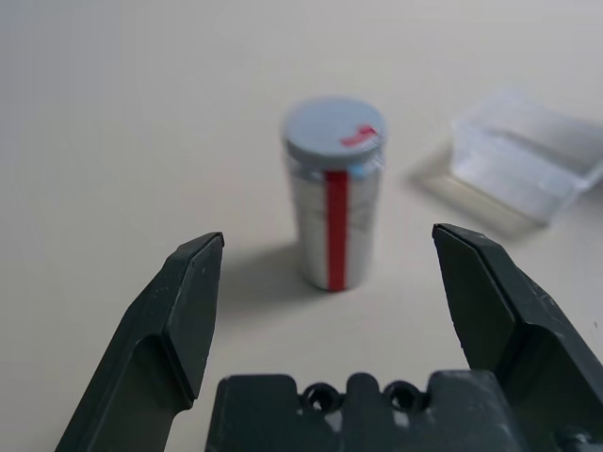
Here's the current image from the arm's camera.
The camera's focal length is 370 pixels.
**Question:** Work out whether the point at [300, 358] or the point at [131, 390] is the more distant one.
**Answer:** The point at [300, 358]

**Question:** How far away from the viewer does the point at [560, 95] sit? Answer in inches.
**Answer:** Approximately 15.9 inches

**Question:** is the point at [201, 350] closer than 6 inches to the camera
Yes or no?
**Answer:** Yes

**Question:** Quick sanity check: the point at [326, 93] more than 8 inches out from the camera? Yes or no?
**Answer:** Yes

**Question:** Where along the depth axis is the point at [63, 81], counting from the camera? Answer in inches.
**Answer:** Approximately 17.6 inches

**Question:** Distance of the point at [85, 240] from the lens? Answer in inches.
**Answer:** Approximately 11.0 inches

